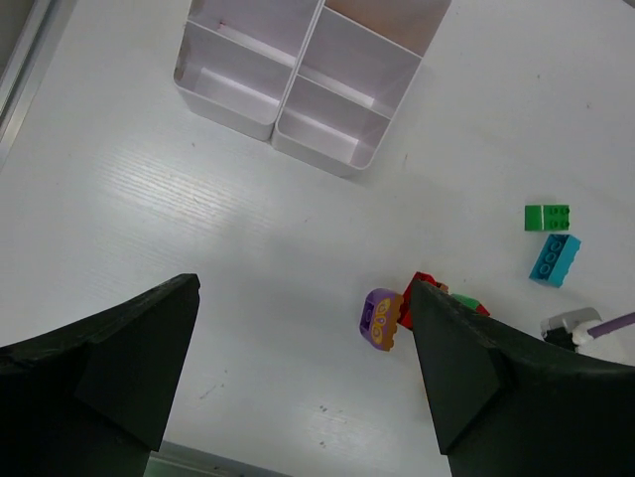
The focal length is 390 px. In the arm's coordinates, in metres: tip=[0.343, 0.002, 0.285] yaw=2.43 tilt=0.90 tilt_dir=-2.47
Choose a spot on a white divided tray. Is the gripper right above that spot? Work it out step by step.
White divided tray: at (322, 70)
Going straight down, the gripper lands at: (254, 257)
Offset right in the picture: about 0.069 m
Offset up in the picture: about 0.199 m
Picture right, in the arm's axes = (cos(yaw), sin(yaw)) = (cos(2.43), sin(2.43)) = (-0.757, 0.653)
Picture up, in the arm's axes = (-sin(yaw), cos(yaw)) = (-0.653, -0.757)
Move = offset right * picture right + offset up * picture up = 0.069 * (-0.757, 0.653) + 0.199 * (-0.653, -0.757) = (-0.182, -0.106) m
Target = tip + move = (0.343, 0.002) + (-0.182, -0.106) = (0.161, -0.104) m
Distance to move = sqrt((-0.182)^2 + (-0.106)^2) = 0.211 m
Lined up (within 0.02 m)? 0.211 >= 0.02, so no
